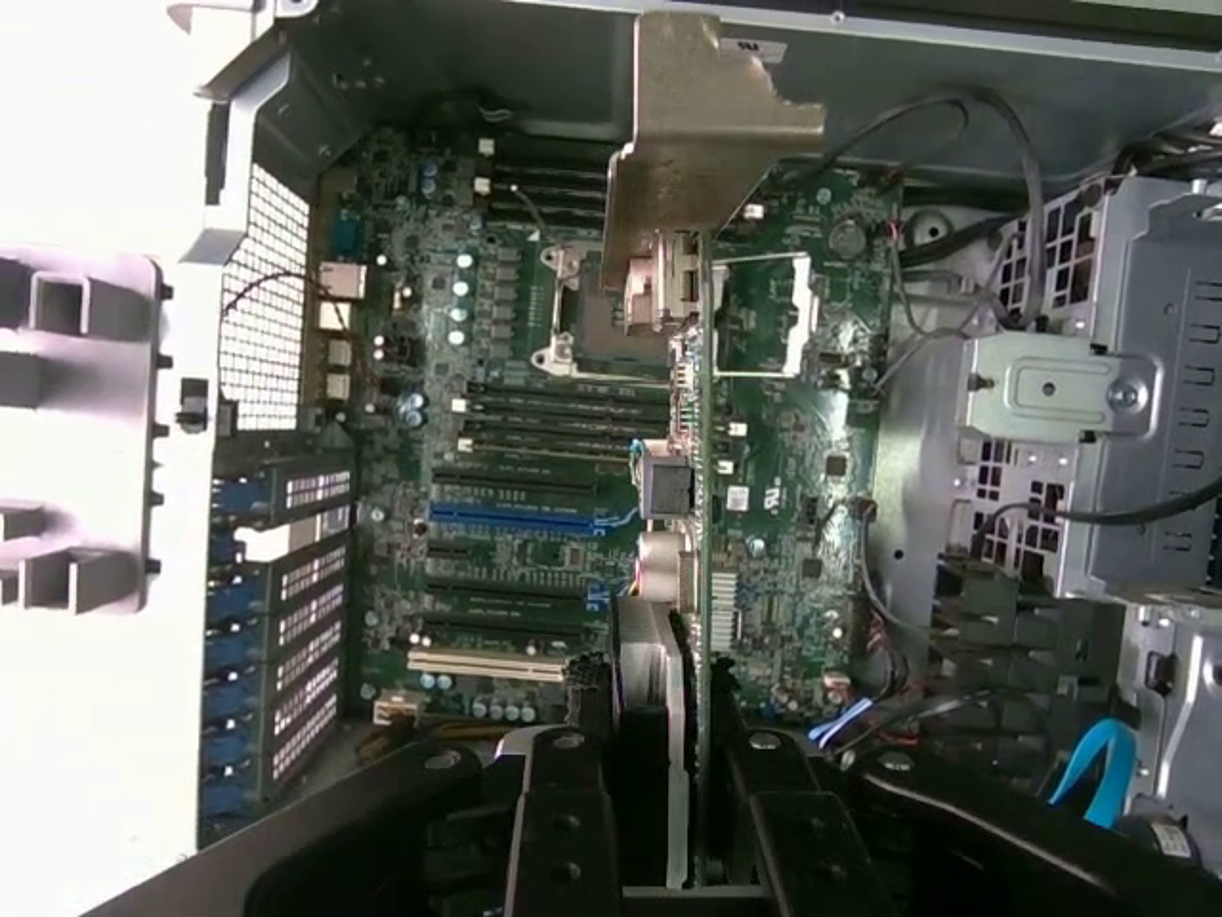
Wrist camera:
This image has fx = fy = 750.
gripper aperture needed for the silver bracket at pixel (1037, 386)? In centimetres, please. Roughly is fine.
~5 cm
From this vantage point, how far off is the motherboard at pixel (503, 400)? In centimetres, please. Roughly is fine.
~41 cm
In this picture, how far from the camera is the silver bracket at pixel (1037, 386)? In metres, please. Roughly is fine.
~0.34 m
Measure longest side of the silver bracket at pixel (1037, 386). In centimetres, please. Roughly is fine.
~9 cm
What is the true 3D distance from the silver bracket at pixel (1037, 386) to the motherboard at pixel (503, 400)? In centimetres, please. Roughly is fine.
~26 cm
